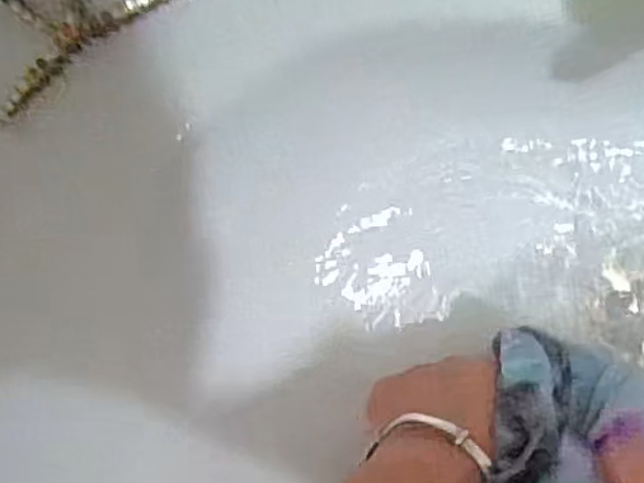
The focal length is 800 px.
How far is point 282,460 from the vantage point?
43.3 centimetres

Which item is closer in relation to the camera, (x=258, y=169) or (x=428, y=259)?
(x=258, y=169)

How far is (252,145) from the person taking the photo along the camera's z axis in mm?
417

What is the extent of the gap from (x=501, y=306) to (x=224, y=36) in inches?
8.75

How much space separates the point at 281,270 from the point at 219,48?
12.1 cm

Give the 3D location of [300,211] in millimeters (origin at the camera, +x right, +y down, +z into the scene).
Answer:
(-12, -16, 437)

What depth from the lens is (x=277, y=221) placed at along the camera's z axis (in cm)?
43.3

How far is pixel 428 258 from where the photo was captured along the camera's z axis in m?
0.464

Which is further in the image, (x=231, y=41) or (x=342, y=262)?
(x=342, y=262)

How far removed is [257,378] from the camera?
0.432m

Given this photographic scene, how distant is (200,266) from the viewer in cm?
41.7

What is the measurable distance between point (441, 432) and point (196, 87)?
0.674 feet

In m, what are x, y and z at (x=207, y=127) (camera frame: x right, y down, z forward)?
(-0.058, -0.058, 0.406)

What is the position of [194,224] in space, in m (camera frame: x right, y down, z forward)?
(-0.066, -0.009, 0.414)

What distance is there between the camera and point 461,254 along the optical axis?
46.7cm

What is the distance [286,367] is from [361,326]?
0.050 meters

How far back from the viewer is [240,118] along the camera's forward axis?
411 millimetres

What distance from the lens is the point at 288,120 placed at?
0.422 meters

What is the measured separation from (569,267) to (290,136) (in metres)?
0.184

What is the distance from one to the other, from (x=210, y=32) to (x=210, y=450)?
214mm

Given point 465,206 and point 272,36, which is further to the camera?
point 465,206
